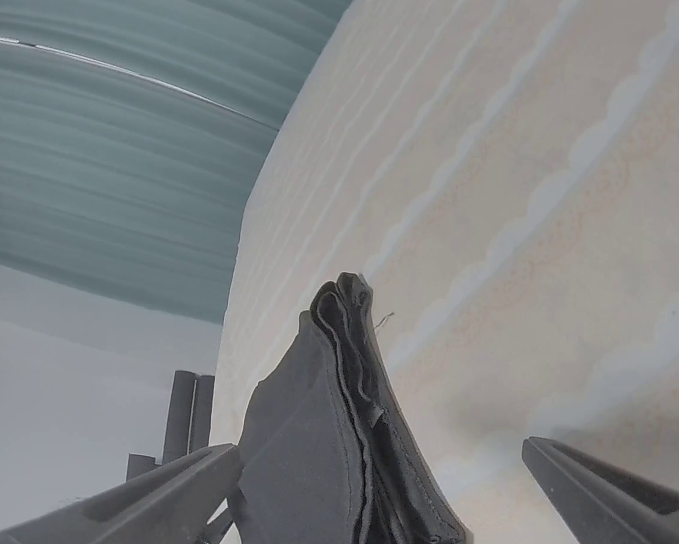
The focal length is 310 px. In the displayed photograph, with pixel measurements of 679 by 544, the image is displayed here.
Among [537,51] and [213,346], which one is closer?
[537,51]

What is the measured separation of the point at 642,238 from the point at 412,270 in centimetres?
12.5

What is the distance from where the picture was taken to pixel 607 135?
93mm

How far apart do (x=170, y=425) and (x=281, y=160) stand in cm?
184.9

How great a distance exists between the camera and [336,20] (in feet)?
3.99

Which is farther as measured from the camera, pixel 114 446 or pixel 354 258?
pixel 114 446

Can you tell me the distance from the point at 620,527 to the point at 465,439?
0.09m

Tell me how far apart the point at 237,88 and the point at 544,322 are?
1.67 meters

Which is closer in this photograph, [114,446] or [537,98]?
[537,98]

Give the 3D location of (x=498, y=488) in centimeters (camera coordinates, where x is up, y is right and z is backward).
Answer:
(-8.3, 6.0, -9.3)

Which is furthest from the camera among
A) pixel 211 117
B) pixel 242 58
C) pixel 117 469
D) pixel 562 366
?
pixel 117 469

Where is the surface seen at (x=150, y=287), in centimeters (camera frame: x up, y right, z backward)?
(-9.7, -139.2, -211.1)

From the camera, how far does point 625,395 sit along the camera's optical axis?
67mm

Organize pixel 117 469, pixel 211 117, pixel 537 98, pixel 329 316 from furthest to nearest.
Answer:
1. pixel 117 469
2. pixel 211 117
3. pixel 329 316
4. pixel 537 98

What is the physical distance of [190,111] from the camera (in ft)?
4.62

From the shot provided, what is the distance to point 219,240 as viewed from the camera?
6.448 feet

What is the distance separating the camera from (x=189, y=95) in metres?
1.35

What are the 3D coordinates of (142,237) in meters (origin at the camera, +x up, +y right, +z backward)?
(0.234, -1.273, -1.836)

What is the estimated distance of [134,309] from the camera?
2141mm

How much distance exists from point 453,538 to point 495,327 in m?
0.09

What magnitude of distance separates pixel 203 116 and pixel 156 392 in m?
1.98

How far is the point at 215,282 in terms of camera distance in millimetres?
2193

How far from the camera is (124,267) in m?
1.95
